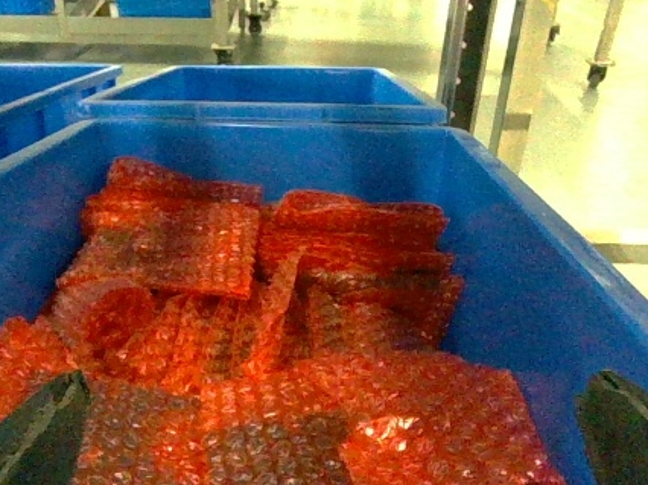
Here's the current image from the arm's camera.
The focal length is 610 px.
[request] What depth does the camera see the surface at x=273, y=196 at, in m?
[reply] The surface at x=273, y=196 lies at roughly 0.573 m from the camera.
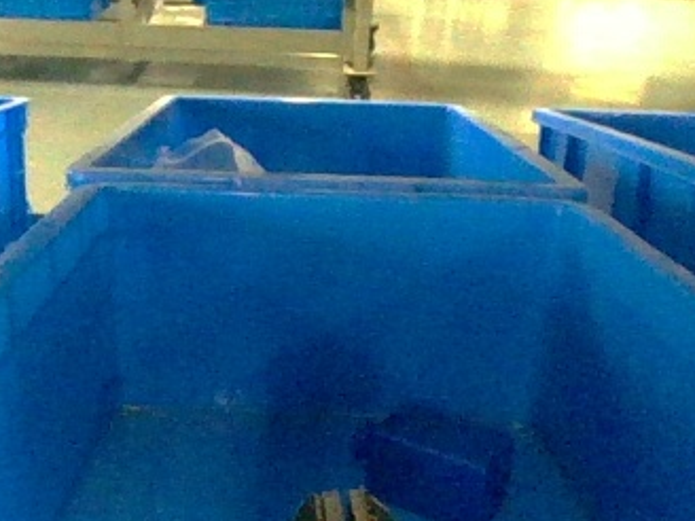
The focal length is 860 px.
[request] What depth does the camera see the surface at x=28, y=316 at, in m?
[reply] The surface at x=28, y=316 lies at roughly 0.380 m from the camera.
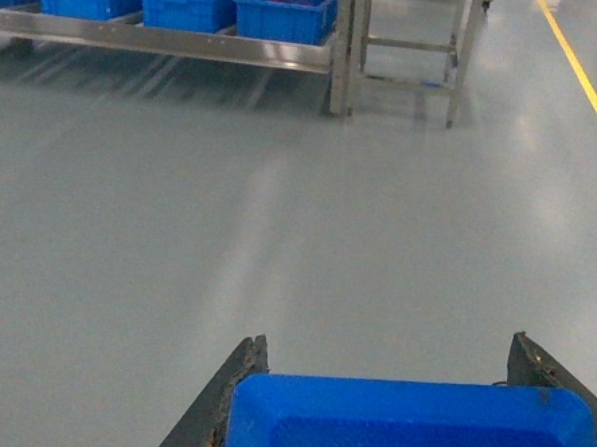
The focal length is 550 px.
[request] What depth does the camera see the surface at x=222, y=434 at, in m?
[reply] The surface at x=222, y=434 lies at roughly 0.068 m from the camera.
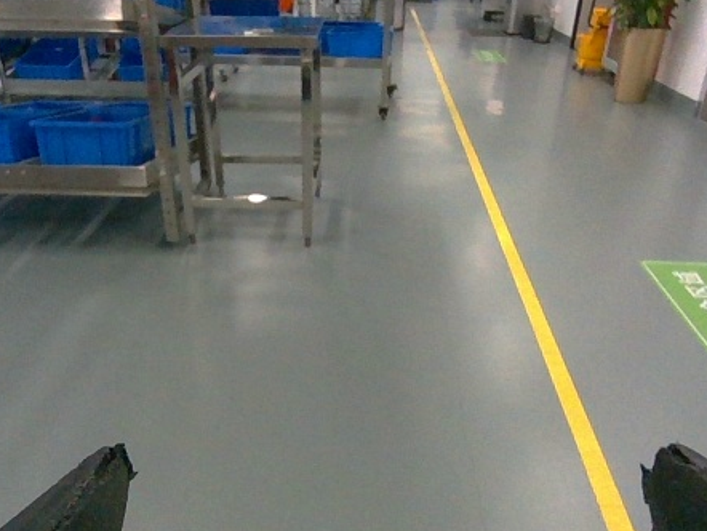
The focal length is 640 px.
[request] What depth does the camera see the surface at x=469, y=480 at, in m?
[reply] The surface at x=469, y=480 lies at roughly 1.440 m from the camera.
